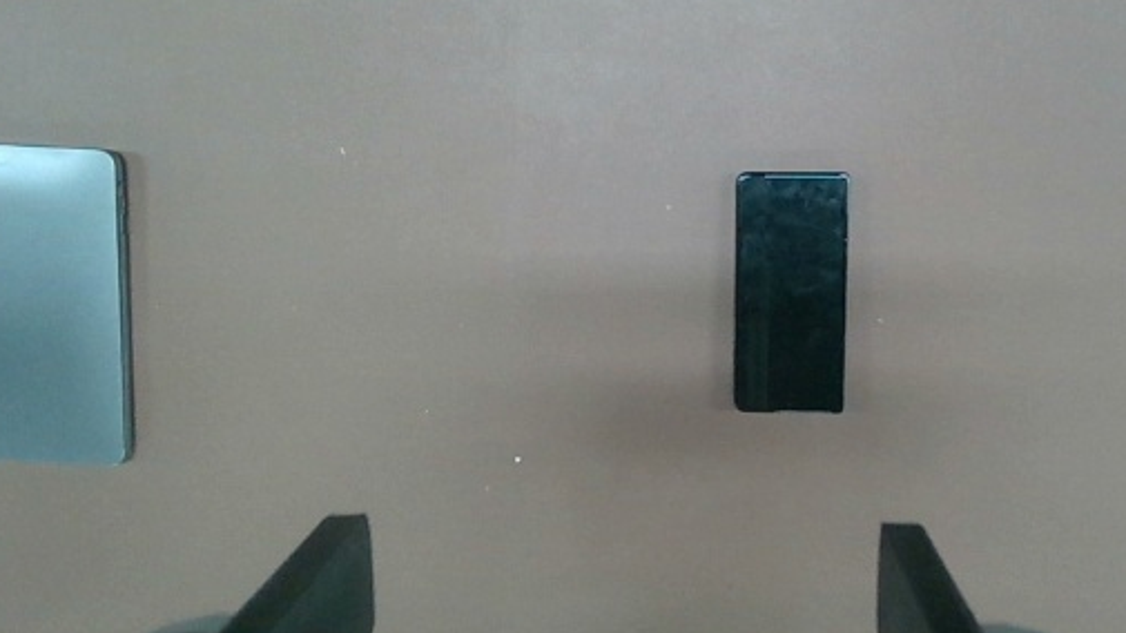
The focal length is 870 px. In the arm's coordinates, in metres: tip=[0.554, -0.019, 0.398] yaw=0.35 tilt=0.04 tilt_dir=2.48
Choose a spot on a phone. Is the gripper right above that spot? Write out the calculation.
Phone: pixel (792, 290)
Going straight down, the gripper lands at: (680, 267)
Error right in the picture ~ 0.071 m
Error up in the picture ~ -0.014 m
Picture right, in the arm's axes = (cos(yaw), sin(yaw)) = (cos(0.35), sin(0.35)) = (0.939, 0.343)
Picture up, in the arm's axes = (-sin(yaw), cos(yaw)) = (-0.343, 0.939)
Move = error right * picture right + error up * picture up = 0.071 * (0.939, 0.343) + (-0.014) * (-0.343, 0.939) = (0.071, 0.011) m
Target = tip + move = (0.554, -0.019) + (0.071, 0.011) = (0.625, -0.008) m
Length of the move = sqrt(0.071**2 + 0.011**2) = 0.072 m
Lined up (within 0.02 m)? 0.072 >= 0.02, so no
